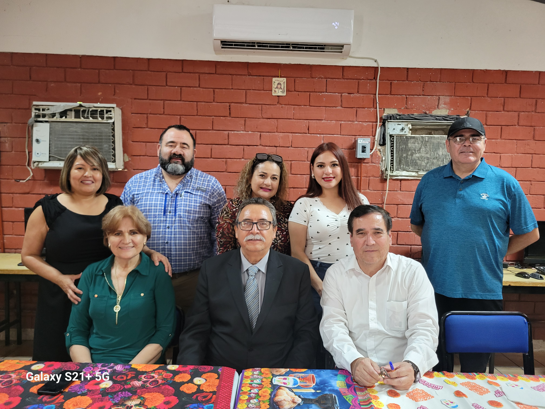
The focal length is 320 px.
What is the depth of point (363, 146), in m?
3.09
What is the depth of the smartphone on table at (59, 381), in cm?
109.0
